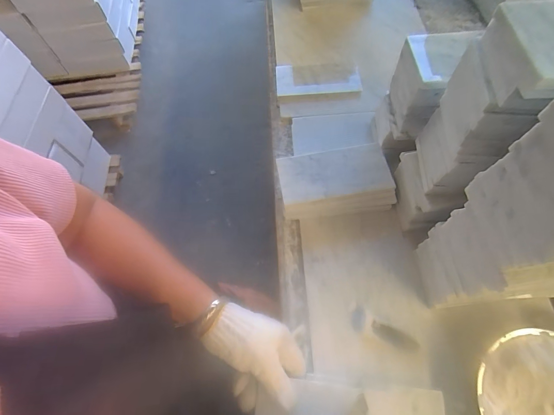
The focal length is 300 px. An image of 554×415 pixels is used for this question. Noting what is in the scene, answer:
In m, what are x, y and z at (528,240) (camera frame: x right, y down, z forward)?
(0.167, 0.022, 0.199)

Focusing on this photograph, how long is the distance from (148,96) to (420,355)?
5.595 feet

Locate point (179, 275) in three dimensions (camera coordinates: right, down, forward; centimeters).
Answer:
(-11.1, 7.7, 34.1)

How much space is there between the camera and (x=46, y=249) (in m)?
0.195

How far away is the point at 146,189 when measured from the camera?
4.561ft

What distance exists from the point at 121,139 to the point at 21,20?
1.948ft

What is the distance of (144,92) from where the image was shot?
162.6 centimetres

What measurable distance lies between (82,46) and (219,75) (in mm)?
694

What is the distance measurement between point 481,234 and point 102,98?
1.649 m

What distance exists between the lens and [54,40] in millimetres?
1341

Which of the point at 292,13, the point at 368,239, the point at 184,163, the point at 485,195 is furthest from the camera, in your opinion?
the point at 184,163

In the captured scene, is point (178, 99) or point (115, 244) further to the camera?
point (178, 99)

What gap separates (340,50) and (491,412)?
574 millimetres

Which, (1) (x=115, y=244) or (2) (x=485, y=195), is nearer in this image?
(2) (x=485, y=195)

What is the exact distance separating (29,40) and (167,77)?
1.981 feet

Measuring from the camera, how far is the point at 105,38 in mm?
1339

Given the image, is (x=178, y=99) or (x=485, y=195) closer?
(x=485, y=195)

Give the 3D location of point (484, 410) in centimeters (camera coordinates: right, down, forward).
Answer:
(20.7, 20.2, 29.8)

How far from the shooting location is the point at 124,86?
1475 millimetres

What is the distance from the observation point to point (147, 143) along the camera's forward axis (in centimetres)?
151.4

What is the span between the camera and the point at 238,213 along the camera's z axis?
1.345 meters

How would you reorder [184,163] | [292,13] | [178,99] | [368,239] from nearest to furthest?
[368,239]
[292,13]
[184,163]
[178,99]

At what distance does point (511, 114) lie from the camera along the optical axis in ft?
0.757
